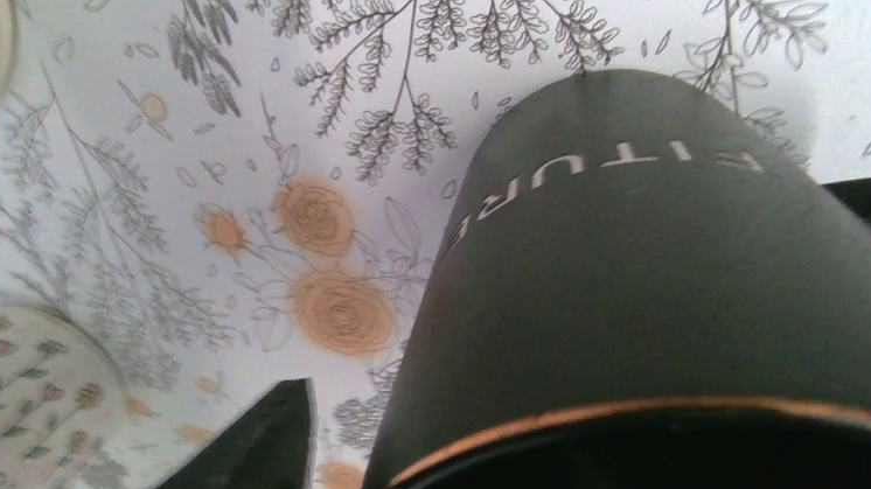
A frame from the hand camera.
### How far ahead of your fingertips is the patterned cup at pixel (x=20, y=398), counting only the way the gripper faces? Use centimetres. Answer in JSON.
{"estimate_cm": 7.7}

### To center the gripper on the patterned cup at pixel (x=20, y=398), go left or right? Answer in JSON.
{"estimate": "left"}

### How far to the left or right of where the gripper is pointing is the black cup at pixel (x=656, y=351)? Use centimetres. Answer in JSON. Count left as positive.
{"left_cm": -2.0}

